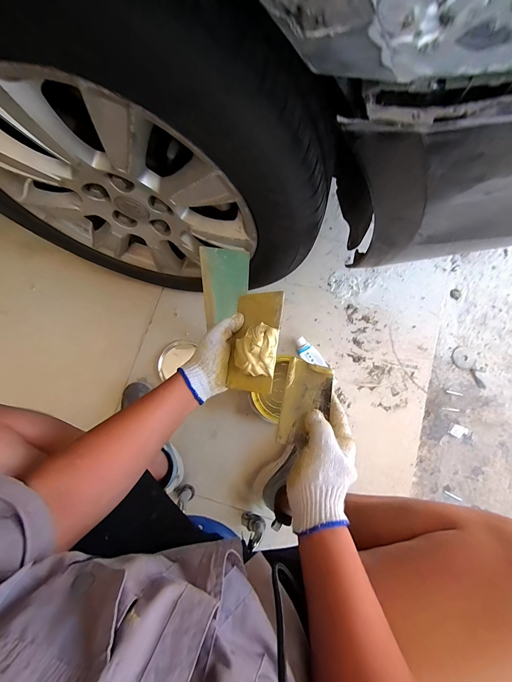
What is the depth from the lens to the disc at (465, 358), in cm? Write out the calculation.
Opposite edges: (450, 358), (477, 358)
True size parallel to the image plane ≈ 7.7 cm
Apparent size = 477 - 450 = 27 px
Focal length ≈ 280 px
Distance = focal length × true size / apparent size = 280 × 7.7 / 27 = 79.9 cm
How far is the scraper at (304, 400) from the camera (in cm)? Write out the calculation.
Opposite edges: (299, 358), (283, 444)
True size parallel to the image plane ≈ 13.0 cm
Apparent size = √((299 - 283)² + (444 - 358)²) = 87 px
Distance = focal length × true size / apparent size = 280 × 13.0 / 87 = 41.8 cm
